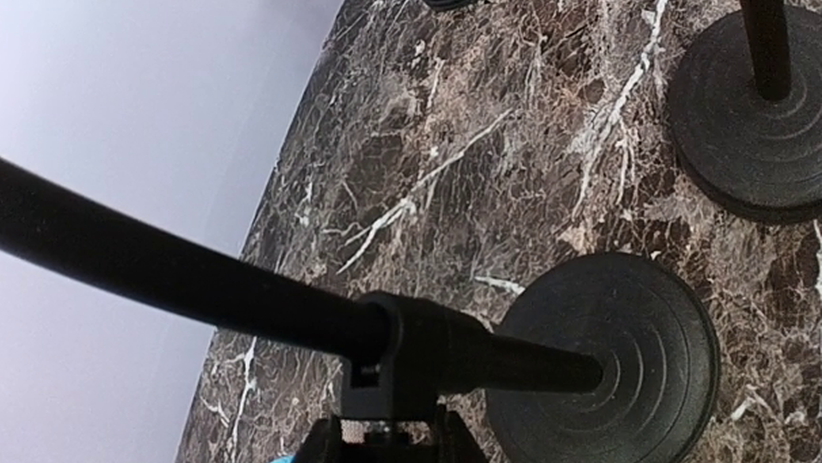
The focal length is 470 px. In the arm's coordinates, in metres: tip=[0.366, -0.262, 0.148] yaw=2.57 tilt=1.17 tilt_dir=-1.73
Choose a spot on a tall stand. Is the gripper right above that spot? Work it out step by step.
Tall stand: at (745, 97)
Spot straight below the gripper: (583, 426)
Offset right in the picture ≈ 0.111 m
Offset up in the picture ≈ 0.112 m
Picture right, in the arm's axes = (cos(yaw), sin(yaw)) = (cos(2.57), sin(2.57)) = (-0.841, 0.541)
Picture up, in the arm's axes = (-sin(yaw), cos(yaw)) = (-0.541, -0.841)
Move = offset right × picture right + offset up × picture up = 0.111 × (-0.841, 0.541) + 0.112 × (-0.541, -0.841) = (-0.154, -0.034) m
New position = tip + move = (0.366, -0.262) + (-0.154, -0.034) = (0.212, -0.296) m
Distance to move = √((-0.154)² + (-0.034)²) = 0.158 m
Lined up (within 0.02 m)? 0.158 ≥ 0.02, so no
